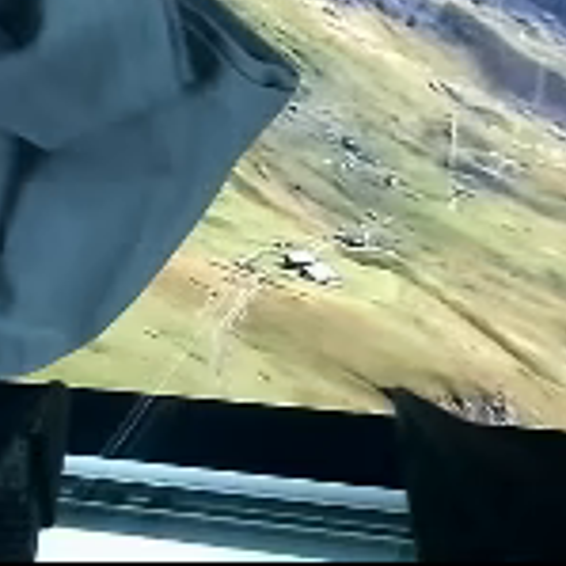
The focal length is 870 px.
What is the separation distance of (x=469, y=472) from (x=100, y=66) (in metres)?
0.26

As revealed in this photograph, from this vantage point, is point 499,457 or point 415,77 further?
point 415,77

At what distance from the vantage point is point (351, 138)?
370 millimetres

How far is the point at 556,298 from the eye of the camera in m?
0.38

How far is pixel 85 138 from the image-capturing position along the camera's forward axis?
36.4cm

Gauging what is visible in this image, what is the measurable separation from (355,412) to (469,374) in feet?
0.18

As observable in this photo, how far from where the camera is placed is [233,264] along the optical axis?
39.5 cm

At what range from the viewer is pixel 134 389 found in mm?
423

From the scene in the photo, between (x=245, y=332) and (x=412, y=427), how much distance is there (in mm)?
227

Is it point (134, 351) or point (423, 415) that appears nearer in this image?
point (423, 415)

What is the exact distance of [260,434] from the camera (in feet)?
1.39

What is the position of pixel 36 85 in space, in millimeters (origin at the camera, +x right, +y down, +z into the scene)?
(-101, -81, 351)

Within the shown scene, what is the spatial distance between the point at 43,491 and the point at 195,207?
0.22 meters

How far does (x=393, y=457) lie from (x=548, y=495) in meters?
0.28

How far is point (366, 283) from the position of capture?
0.39m

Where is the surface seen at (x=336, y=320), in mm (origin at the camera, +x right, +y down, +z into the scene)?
(24, 17, 399)

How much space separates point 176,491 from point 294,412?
0.254 ft

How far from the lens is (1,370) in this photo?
41.0cm

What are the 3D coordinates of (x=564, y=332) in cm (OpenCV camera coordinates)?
(12.0, 2.1, 38.7)

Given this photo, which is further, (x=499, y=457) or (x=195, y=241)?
(x=195, y=241)

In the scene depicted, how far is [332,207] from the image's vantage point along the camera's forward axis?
380mm
